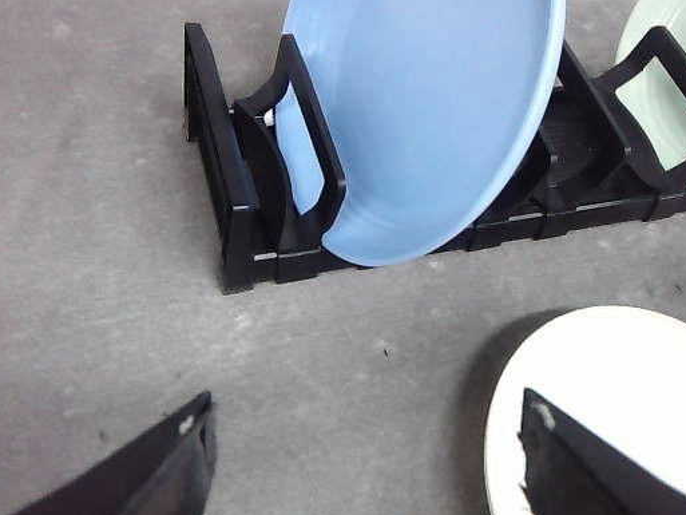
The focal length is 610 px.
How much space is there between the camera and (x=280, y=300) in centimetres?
34.3

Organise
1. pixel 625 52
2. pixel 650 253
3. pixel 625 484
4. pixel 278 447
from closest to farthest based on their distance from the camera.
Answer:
pixel 625 484 < pixel 278 447 < pixel 650 253 < pixel 625 52

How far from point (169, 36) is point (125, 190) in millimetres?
133

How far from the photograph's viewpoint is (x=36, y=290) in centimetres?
31.7

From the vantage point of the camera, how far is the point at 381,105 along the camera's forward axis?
0.343 m

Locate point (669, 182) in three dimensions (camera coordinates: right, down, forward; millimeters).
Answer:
(226, -52, 415)

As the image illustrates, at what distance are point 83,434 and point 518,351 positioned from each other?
0.722ft

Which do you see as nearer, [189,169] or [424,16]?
[424,16]

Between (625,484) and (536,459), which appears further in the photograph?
(536,459)

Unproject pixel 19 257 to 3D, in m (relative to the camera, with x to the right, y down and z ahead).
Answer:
(-0.167, 0.000, 0.324)

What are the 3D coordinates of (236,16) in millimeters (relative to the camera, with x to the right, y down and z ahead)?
(-78, -176, 452)

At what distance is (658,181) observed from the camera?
1.366ft

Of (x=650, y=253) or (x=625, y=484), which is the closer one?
(x=625, y=484)

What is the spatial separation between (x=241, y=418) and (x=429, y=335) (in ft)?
0.382

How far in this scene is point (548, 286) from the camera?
386 millimetres

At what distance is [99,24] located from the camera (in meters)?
0.420

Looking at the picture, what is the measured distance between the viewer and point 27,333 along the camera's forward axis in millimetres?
305

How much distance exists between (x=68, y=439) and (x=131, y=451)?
212 millimetres

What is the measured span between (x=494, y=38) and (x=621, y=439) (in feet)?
0.752

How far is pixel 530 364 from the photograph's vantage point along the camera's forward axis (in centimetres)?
32.8

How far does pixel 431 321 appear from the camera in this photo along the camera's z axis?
14.01 inches

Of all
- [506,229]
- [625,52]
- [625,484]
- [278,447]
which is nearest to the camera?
[625,484]

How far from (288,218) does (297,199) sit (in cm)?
1.9
